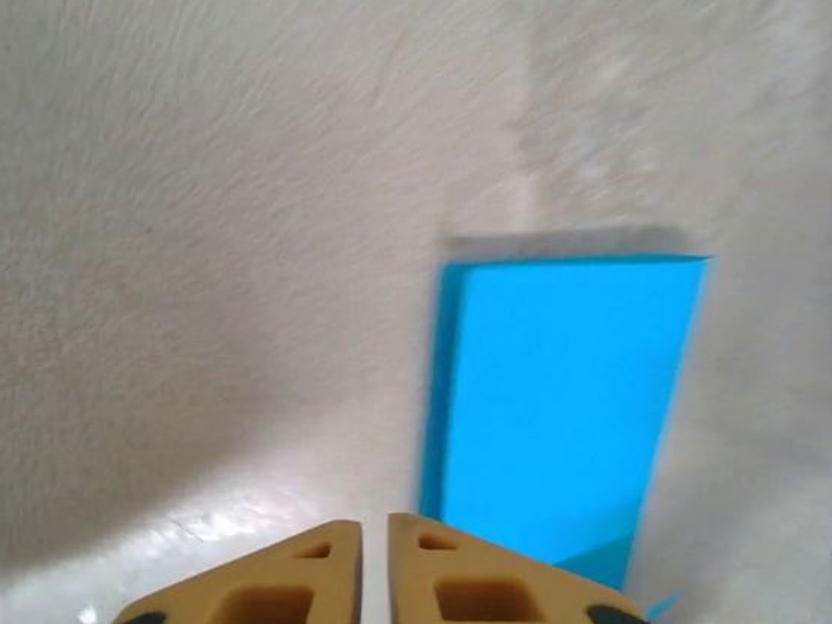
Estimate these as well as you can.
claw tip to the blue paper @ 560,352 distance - 7.1 cm
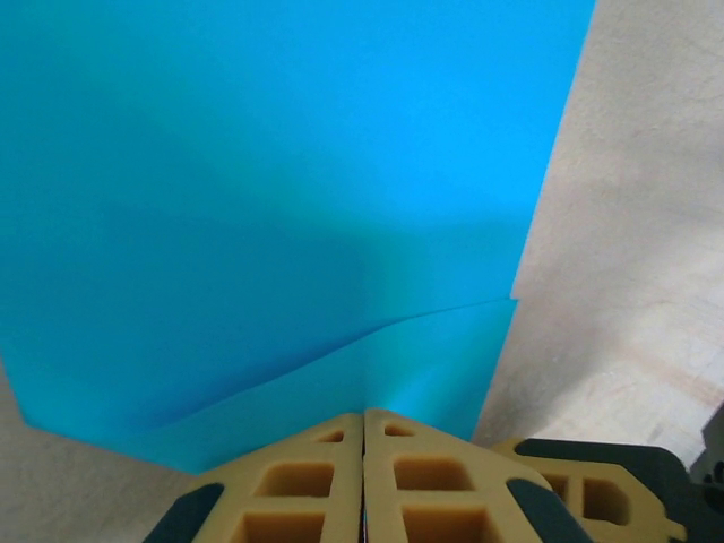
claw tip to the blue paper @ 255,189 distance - 5.8 cm
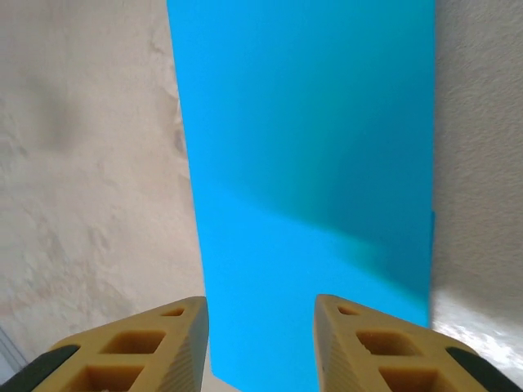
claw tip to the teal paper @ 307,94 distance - 7.0 cm
